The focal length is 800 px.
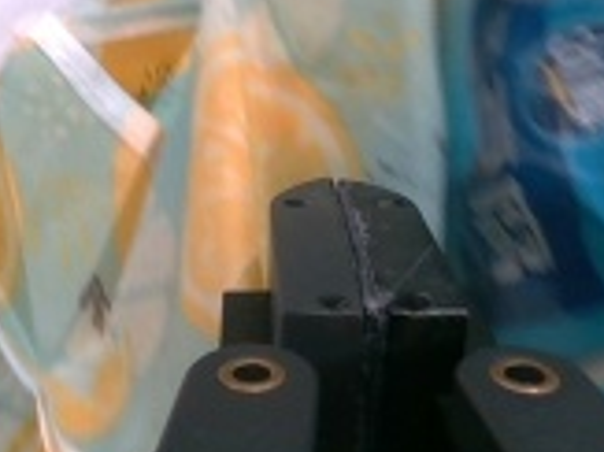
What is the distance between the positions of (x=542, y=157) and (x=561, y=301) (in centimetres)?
1.9

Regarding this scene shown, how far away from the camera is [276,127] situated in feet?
0.369

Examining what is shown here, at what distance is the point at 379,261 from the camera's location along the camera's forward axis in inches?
3.48

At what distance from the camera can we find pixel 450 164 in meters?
0.104

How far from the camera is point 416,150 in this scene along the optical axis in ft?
0.347

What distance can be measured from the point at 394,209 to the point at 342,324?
26 millimetres

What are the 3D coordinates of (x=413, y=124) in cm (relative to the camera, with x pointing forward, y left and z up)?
(10.6, -1.4, 1.3)

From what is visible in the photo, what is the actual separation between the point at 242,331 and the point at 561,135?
4.7cm

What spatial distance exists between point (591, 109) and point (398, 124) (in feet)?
0.077

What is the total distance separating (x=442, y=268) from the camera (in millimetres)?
87

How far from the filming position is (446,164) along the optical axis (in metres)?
0.105

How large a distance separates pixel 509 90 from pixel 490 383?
52 millimetres

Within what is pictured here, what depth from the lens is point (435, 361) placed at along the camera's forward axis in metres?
0.080

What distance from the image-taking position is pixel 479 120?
112mm

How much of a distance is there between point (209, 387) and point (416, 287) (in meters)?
0.025

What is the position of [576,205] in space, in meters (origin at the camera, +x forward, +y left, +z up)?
(0.101, -0.034, 0.002)

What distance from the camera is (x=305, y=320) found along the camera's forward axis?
0.078 metres

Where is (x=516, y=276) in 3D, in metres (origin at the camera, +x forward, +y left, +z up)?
(0.107, -0.028, -0.007)
